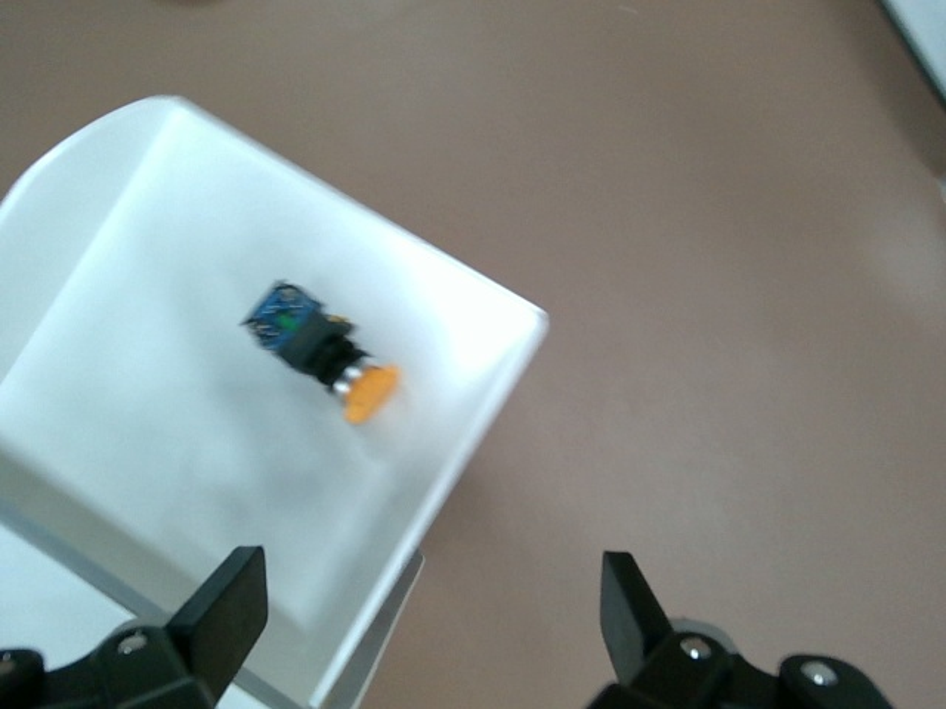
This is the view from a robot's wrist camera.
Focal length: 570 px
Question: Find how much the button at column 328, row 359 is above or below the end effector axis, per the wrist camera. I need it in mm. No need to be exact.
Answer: up: 43 millimetres

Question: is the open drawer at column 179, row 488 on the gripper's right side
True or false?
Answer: false

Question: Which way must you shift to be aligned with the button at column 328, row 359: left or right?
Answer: left

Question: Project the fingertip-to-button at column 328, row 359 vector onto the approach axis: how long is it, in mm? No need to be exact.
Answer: 137 millimetres

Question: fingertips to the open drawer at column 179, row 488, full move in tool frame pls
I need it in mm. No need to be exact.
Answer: left: 158 millimetres; down: 34 millimetres; forward: 160 millimetres

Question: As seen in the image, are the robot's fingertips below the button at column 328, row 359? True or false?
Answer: true

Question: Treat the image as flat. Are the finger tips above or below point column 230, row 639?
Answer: above

